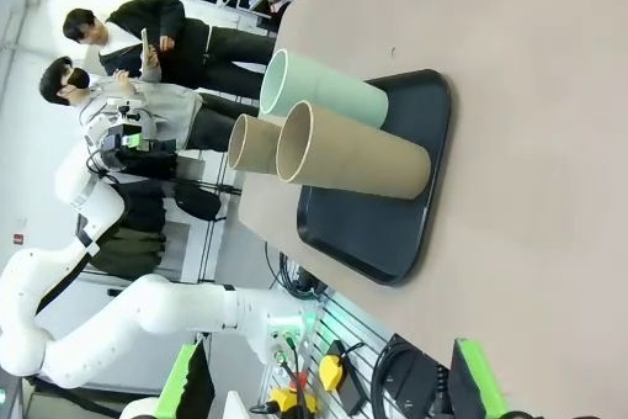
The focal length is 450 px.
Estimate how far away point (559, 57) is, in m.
0.347
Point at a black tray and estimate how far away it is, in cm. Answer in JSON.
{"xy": [370, 232], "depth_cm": 58.8}
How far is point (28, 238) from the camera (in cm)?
365.8
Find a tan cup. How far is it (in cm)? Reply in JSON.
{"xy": [329, 150], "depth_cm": 42.6}
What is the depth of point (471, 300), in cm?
41.3
